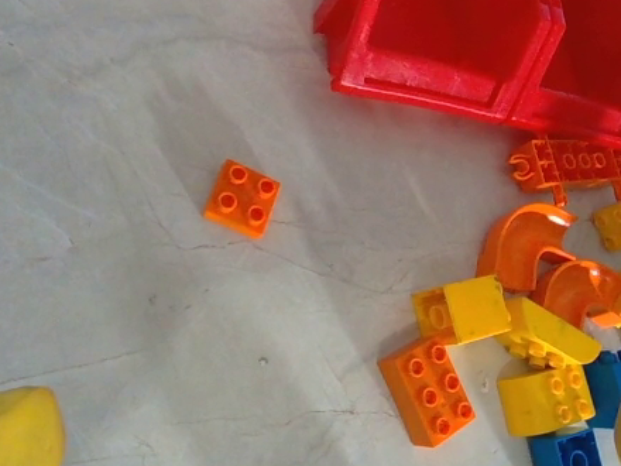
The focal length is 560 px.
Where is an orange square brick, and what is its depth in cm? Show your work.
Pixel: (243, 198)
Opposite edges: (215, 187), (271, 211)
Span in the image = √((271 − 215)² + (211 − 187)²) = 61 px
Physical span ≈ 3.0 cm
Depth = focal length × physical span / span in the image = 560 × 3.0 / 61 = 27.5 cm
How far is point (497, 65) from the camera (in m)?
0.348
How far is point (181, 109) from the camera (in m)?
0.291
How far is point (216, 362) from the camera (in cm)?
26.1
